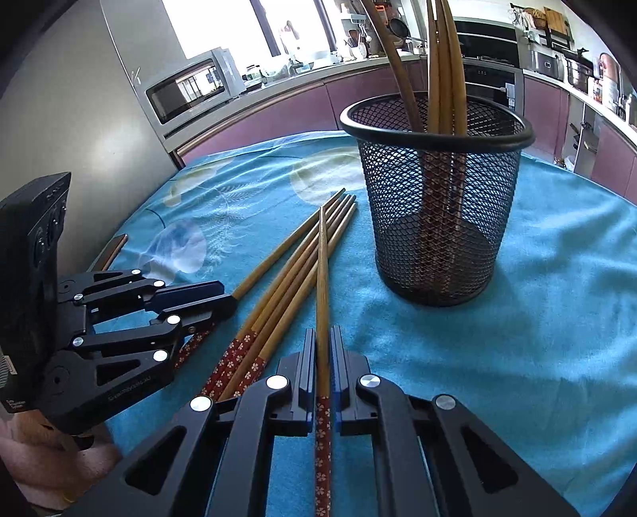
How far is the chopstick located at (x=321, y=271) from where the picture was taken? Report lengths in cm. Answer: 16.0 centimetres
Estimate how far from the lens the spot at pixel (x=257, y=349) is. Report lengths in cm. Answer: 13.8 centimetres
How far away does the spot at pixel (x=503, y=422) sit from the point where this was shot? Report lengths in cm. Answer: 7.5 centimetres
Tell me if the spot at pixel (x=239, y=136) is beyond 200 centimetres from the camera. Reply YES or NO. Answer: NO
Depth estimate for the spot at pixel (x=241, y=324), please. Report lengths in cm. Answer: 15.9 centimetres
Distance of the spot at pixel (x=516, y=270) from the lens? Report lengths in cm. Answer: 12.3 centimetres
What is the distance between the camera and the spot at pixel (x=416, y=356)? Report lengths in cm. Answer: 11.4 centimetres
